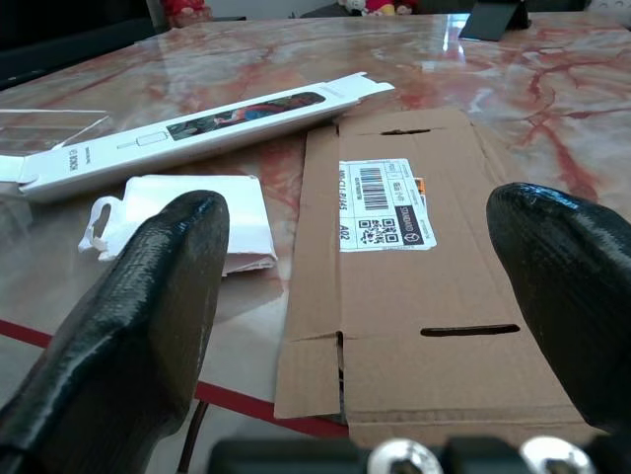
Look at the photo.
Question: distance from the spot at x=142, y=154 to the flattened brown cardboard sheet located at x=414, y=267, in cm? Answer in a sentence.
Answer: The flattened brown cardboard sheet located at x=414, y=267 lies at a distance from the spot at x=142, y=154 of about 18.6 centimetres.

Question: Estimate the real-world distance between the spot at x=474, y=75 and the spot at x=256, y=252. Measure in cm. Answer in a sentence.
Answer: The real-world distance between the spot at x=474, y=75 and the spot at x=256, y=252 is approximately 38.3 centimetres.

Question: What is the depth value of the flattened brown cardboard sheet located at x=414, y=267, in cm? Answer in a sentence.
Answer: The distance from the camera to the flattened brown cardboard sheet located at x=414, y=267 is 19.1 centimetres.

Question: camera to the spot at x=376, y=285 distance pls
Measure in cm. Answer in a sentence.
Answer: The camera sees the spot at x=376, y=285 at a depth of 18.3 centimetres.

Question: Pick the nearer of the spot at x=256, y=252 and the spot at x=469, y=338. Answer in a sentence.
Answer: Of the spot at x=256, y=252 and the spot at x=469, y=338, the camera is closer to the spot at x=469, y=338.

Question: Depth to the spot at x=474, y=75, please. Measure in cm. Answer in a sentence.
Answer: The spot at x=474, y=75 has a depth from the camera of 45.2 centimetres.

